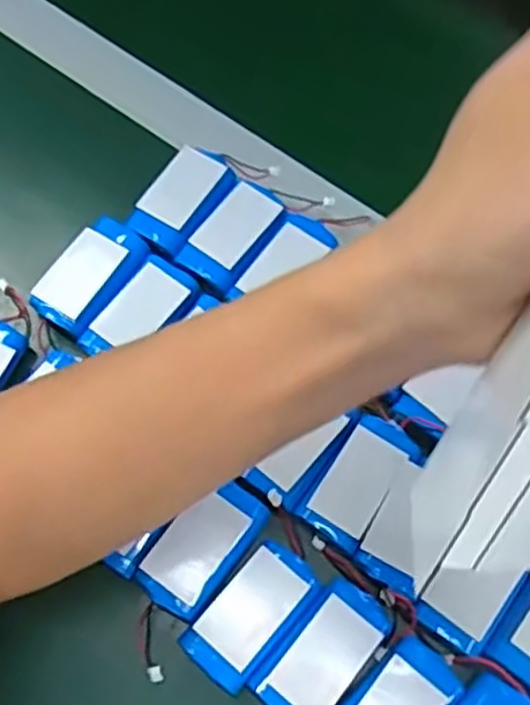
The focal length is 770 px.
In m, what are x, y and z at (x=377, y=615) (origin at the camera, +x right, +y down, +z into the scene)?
(0.053, 0.124, 0.359)

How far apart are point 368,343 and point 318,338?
17 mm

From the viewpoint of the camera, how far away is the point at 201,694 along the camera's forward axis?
36.1cm

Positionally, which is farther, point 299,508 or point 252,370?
point 299,508

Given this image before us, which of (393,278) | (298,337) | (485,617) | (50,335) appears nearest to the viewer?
(393,278)

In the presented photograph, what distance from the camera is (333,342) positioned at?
246 millimetres

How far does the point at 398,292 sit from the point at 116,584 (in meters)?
0.220

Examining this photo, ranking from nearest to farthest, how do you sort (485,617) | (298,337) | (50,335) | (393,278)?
(393,278), (298,337), (485,617), (50,335)

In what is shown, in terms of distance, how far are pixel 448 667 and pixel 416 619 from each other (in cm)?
2.7

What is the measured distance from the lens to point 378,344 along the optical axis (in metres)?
0.243

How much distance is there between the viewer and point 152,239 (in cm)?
43.1

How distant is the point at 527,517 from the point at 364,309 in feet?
0.262

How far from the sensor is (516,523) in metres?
0.230

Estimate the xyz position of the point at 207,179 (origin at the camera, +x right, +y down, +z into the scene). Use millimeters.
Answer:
(-33, -100, 444)

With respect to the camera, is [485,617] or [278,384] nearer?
[278,384]

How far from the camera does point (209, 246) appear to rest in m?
0.435

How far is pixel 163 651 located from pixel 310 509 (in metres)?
0.098

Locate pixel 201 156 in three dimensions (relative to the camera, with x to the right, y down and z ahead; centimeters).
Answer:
(-3.7, -11.4, 44.7)

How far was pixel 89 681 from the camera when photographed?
1.163 feet

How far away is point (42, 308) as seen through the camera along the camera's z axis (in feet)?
1.368

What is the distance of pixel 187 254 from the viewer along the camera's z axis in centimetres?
43.4

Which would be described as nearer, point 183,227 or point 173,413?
point 173,413

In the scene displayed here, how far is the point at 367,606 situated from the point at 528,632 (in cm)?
7.5
